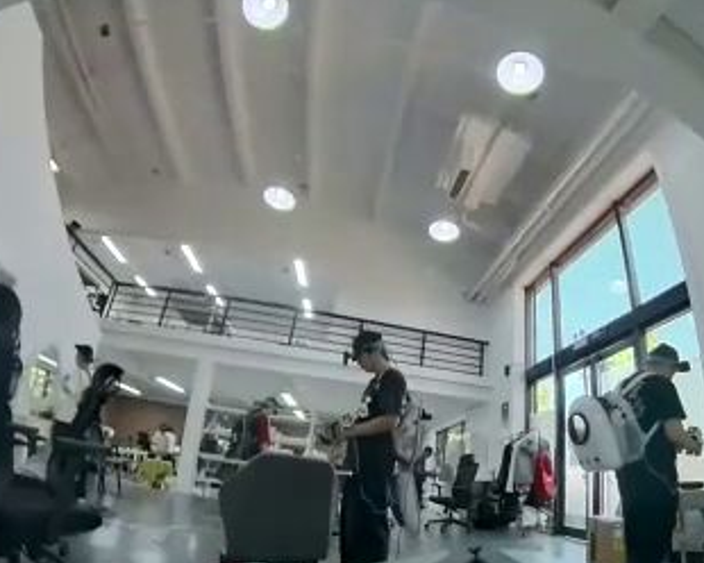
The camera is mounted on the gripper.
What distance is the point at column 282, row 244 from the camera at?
681.1 cm
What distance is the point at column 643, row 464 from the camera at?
107.8 cm
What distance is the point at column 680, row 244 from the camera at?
222.4 cm
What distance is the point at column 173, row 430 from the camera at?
638.7 cm
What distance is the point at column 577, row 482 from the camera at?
299.7 cm
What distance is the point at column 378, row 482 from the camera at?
157.7 cm
